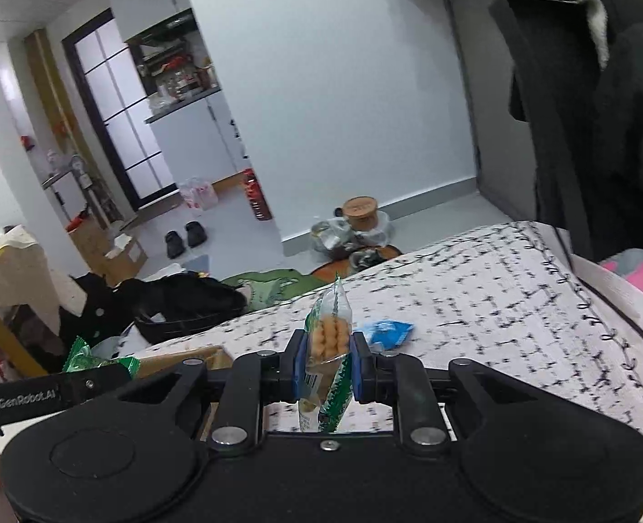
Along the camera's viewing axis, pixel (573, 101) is 11 in out.
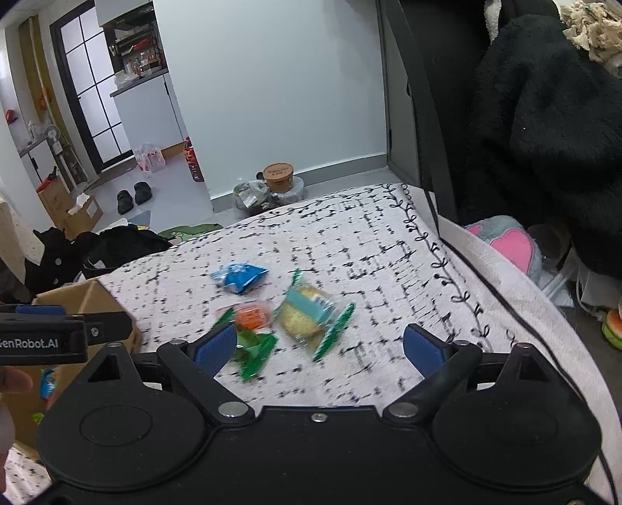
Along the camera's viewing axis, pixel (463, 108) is 11 in out.
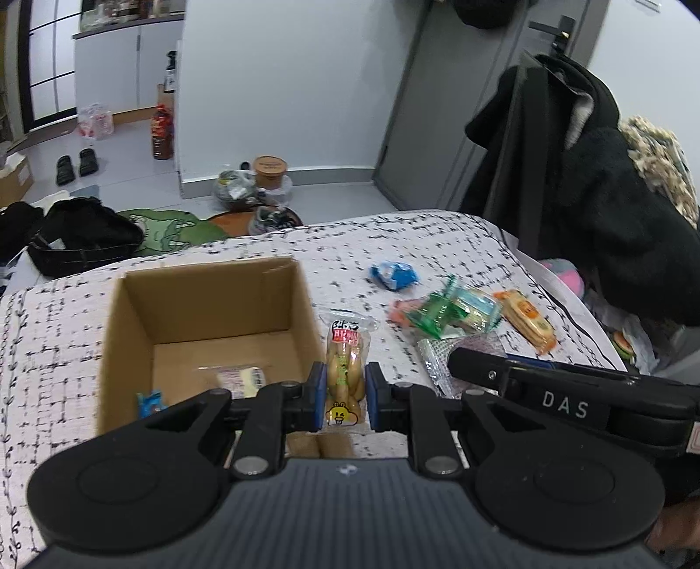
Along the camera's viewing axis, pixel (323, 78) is 44 in out.
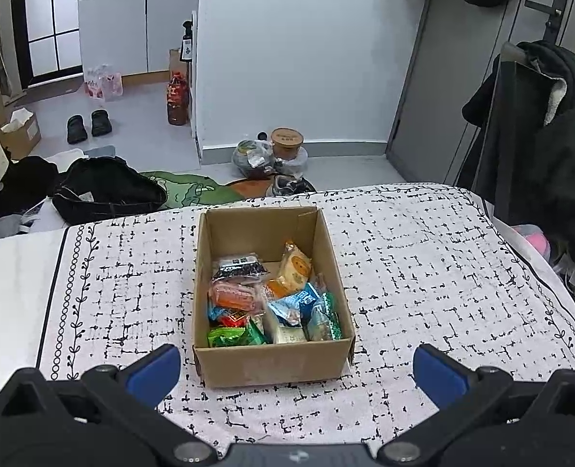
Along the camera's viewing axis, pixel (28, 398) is 3 in out.
